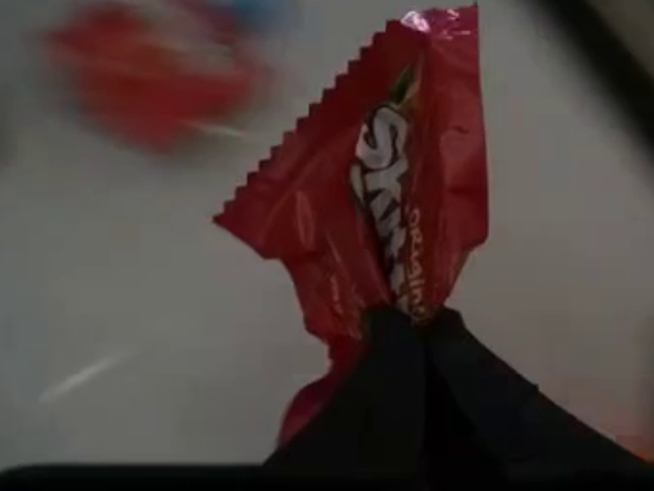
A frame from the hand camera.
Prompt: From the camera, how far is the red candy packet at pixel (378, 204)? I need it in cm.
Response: about 10.9 centimetres

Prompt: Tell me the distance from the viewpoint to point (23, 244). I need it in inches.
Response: about 10.4 inches

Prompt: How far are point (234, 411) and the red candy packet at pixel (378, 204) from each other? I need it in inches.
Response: about 6.9 inches

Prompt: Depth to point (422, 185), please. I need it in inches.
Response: about 4.0 inches

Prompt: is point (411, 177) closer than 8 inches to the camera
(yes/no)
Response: yes

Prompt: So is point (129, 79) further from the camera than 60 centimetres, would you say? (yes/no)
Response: no

